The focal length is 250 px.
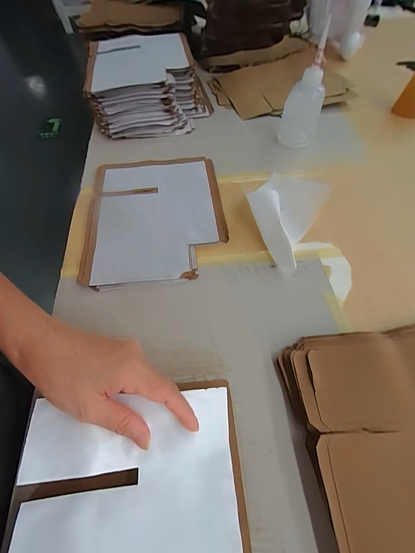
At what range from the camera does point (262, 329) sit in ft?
1.020

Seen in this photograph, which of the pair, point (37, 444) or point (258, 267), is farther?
point (258, 267)

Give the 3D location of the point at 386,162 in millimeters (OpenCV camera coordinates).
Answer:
(416, -264, 582)

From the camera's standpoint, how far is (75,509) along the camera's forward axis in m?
0.206

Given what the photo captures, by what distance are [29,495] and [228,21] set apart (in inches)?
32.78

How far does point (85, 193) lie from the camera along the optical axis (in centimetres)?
43.5

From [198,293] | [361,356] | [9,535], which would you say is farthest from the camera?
[198,293]

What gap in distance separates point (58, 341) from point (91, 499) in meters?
0.135

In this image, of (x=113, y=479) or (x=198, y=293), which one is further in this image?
(x=198, y=293)

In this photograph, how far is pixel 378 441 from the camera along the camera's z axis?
0.230 meters

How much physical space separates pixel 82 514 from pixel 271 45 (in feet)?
2.904

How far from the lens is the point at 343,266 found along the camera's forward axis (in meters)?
0.349

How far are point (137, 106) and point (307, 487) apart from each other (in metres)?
0.604

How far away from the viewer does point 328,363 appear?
0.267 m

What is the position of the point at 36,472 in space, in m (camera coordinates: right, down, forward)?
(-0.137, 0.157, 0.200)

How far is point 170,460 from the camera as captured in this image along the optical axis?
231 millimetres

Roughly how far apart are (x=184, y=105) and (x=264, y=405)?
56.6 cm

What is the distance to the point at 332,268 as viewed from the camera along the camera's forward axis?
350 mm

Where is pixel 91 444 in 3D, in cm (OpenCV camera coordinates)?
(-10.0, 14.6, 21.8)

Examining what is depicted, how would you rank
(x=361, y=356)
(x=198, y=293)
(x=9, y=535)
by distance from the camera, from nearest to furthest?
(x=9, y=535) < (x=361, y=356) < (x=198, y=293)

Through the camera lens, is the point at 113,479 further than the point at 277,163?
No

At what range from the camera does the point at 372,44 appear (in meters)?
0.680

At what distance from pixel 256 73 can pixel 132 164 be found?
451 millimetres
